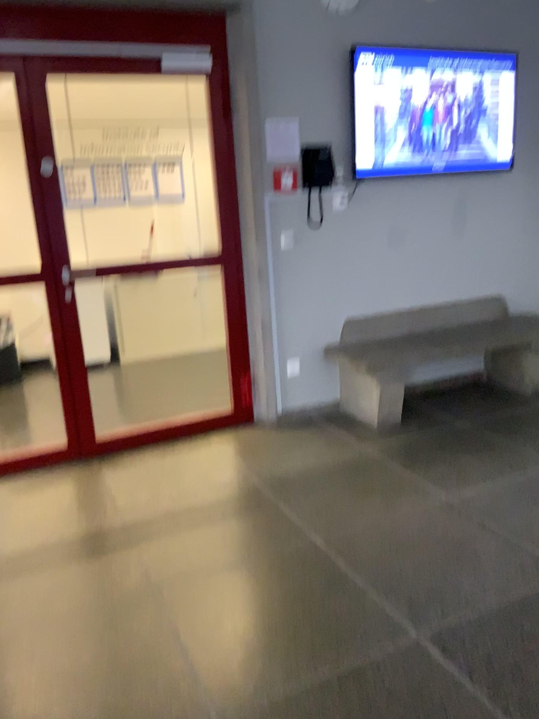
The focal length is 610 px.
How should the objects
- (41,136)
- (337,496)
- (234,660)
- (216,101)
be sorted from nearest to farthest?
(234,660)
(337,496)
(41,136)
(216,101)

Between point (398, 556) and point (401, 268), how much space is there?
87.7 inches

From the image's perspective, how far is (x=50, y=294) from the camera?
10.9ft

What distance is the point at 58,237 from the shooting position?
3293mm

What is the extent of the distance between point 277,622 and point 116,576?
2.24 ft

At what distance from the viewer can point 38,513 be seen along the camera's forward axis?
9.37ft

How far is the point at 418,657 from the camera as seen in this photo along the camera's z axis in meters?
1.87

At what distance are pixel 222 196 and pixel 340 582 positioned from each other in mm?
2299

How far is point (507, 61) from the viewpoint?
13.2ft

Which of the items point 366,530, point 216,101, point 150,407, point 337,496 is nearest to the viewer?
point 366,530

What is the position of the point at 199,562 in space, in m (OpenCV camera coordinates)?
(-0.27, 0.79, 2.41)

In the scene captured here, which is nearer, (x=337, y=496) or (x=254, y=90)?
(x=337, y=496)

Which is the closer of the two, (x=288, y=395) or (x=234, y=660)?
(x=234, y=660)

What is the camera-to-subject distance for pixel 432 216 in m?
4.11

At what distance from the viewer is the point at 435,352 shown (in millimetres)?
3733

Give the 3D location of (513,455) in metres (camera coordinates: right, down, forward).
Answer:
(1.26, 0.50, 3.19)

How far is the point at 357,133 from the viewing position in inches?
145

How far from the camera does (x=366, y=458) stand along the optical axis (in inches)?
129

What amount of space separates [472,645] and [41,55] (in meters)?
3.17

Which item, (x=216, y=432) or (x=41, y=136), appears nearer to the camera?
(x=41, y=136)

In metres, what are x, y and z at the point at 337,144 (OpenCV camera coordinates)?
(0.41, -1.30, 3.71)

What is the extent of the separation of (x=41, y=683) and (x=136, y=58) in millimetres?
2874

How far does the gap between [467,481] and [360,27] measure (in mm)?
2674
